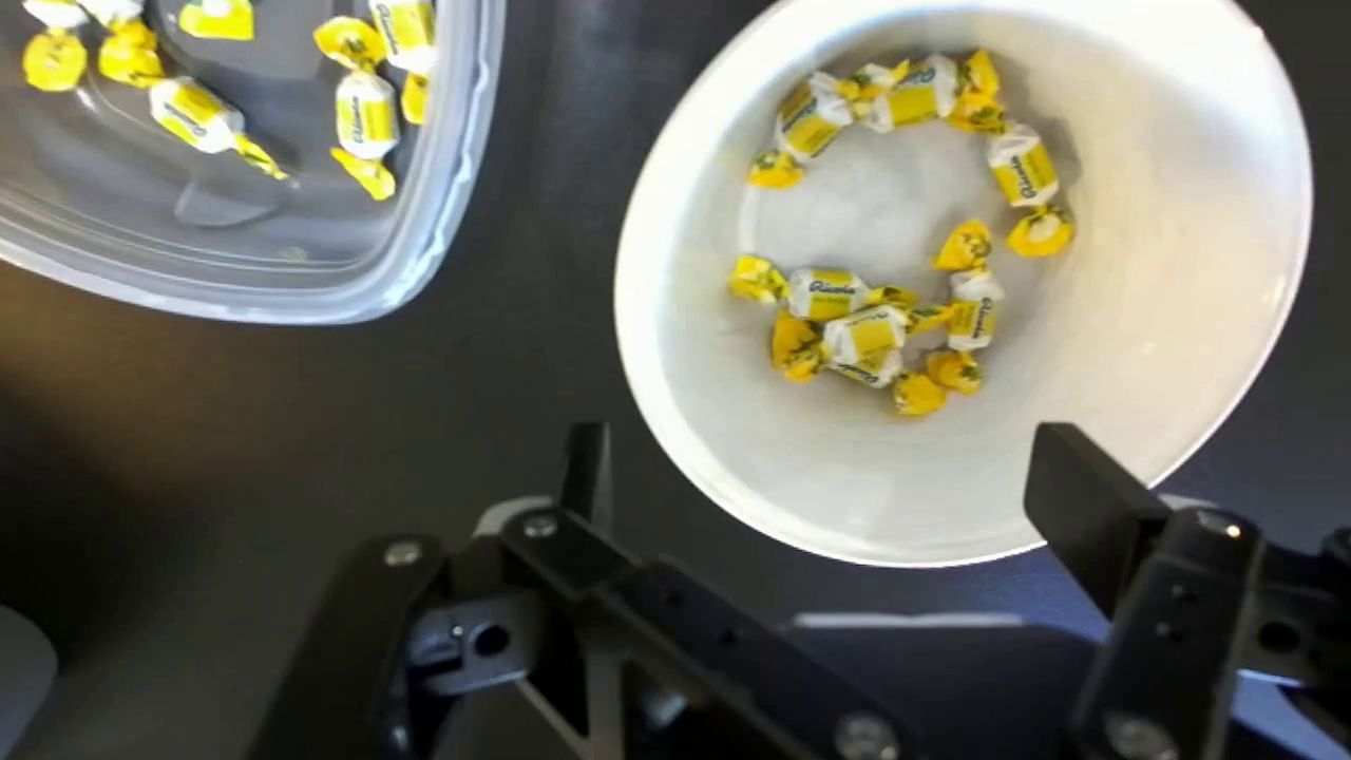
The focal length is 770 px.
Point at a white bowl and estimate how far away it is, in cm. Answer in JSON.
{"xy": [1150, 231], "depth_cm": 20.8}
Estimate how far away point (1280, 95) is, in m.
0.164
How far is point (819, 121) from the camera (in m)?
0.221
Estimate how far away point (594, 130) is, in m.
0.251
